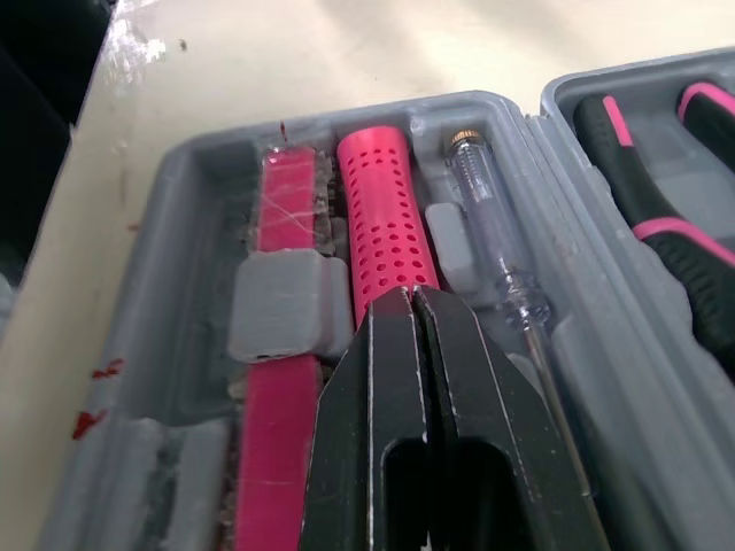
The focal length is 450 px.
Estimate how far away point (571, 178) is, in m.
0.110
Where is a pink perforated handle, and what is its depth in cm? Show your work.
Pixel: (386, 218)
Opposite edges: (349, 229), (419, 213)
Size in pixels = √((419 − 349)² + (229 − 213)²) = 72 px
Real size ≈ 2.0 cm
Depth = focal length × real size ÷ size in pixels = 450 × 2.0 ÷ 72 = 12.5 cm
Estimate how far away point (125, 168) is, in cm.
17.3
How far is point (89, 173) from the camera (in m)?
0.175
